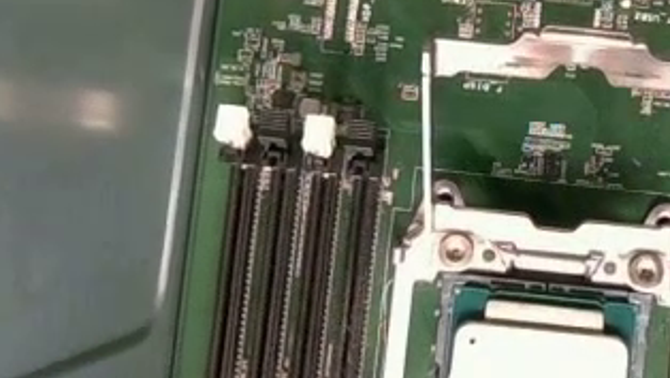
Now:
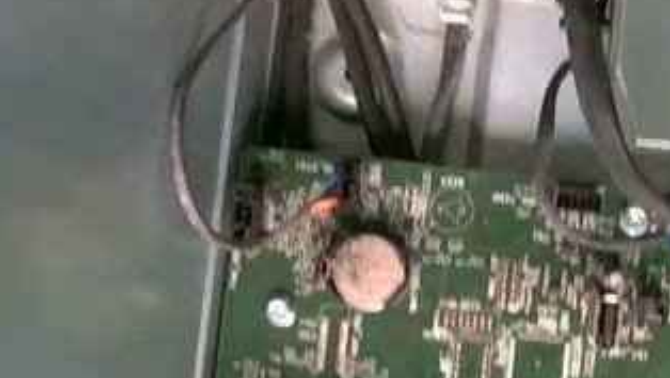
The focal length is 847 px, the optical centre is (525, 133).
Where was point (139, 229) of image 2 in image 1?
out of view
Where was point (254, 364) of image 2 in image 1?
[256, 32]
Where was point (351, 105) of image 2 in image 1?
out of view
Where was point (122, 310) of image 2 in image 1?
out of view
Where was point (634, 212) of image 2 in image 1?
out of view
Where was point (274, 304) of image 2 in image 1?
out of view
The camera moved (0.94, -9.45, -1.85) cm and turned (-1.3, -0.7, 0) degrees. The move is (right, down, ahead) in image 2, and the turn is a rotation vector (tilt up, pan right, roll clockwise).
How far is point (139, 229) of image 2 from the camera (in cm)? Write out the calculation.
Match in image 1: out of view, so can't triangulate
Estimated depth: about 18.5 cm
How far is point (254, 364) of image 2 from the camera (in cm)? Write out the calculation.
Match in image 1: (256, 32)
Lens distortion: small
Without the rotation = (256, 32) rotated by (1.3, 0.7, 0) degrees = (267, 13)
Shift in y = 13 - 364 = -351 px
Pixels from centre = 13 - 133 = -120 px
Depth = (focal length * move down - pixels from centre * move ahead) / shift = (847 * (-9.45) - (-120) * (-1.85)) / (-351) = (-8004.15 - 222) / (-351) = -8226.15 / (-351) = 23.4 cm
